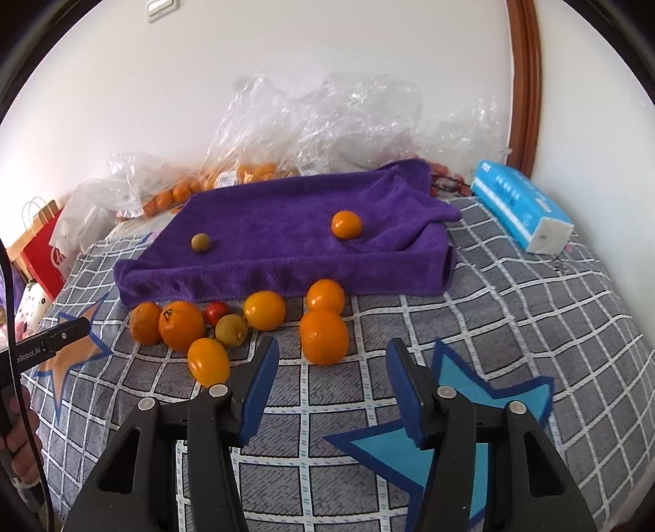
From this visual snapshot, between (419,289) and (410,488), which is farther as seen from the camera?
(419,289)

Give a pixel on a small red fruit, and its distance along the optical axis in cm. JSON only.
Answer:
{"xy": [216, 312], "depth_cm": 19.5}

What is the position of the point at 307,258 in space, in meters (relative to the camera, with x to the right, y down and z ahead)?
(-0.021, -0.017, 0.208)

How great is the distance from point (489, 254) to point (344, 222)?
6.57 inches

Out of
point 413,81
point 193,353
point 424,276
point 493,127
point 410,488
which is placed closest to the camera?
point 410,488

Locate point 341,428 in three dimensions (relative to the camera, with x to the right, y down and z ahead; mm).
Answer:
(6, 92, 136)

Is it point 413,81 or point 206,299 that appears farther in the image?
point 413,81

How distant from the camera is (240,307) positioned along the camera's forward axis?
0.710ft

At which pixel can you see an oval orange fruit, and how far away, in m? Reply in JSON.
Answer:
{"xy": [208, 362], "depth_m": 0.153}

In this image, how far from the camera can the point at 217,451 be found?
47mm

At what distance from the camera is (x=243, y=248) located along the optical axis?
283 millimetres

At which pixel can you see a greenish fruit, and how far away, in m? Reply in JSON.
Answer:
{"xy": [231, 330], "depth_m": 0.179}

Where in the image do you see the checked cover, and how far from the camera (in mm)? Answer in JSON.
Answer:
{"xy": [532, 311], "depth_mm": 179}

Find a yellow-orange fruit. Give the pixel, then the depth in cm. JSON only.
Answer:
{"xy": [264, 310], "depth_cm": 18.7}

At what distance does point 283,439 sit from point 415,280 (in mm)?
161

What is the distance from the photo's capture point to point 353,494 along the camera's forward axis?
0.102 m

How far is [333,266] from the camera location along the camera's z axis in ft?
0.681

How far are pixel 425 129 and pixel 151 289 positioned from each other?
531mm

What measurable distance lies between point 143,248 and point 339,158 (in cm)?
35.1

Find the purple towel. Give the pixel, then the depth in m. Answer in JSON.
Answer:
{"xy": [287, 221], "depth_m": 0.318}

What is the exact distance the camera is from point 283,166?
1.259 feet

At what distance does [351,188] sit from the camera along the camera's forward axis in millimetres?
357

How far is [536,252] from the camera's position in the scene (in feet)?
0.781
